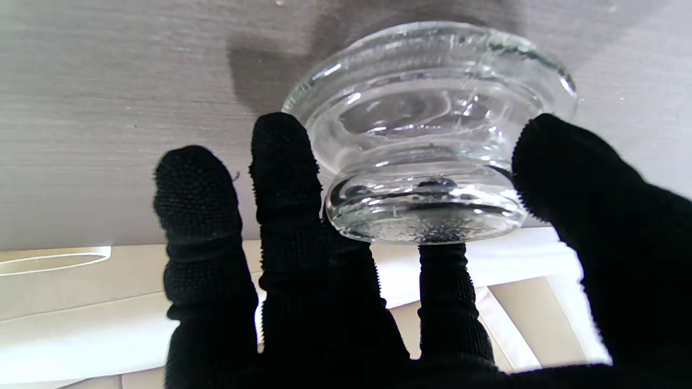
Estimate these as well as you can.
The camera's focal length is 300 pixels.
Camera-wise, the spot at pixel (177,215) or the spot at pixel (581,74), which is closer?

the spot at pixel (177,215)

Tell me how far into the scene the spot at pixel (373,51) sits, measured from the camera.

80 millimeters

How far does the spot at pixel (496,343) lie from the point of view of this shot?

358 millimeters

